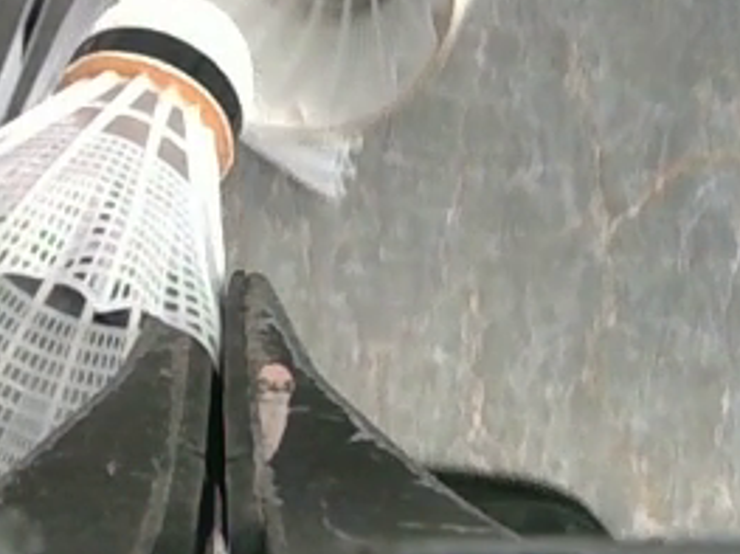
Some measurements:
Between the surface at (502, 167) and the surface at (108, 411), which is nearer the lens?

the surface at (108, 411)

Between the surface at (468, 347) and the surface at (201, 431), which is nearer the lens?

the surface at (201, 431)

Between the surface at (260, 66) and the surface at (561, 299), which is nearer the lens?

the surface at (260, 66)

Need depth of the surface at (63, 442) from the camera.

9.2 centimeters

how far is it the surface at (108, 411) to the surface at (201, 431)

0.8 centimeters

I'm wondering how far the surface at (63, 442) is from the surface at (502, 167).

40.1 centimeters

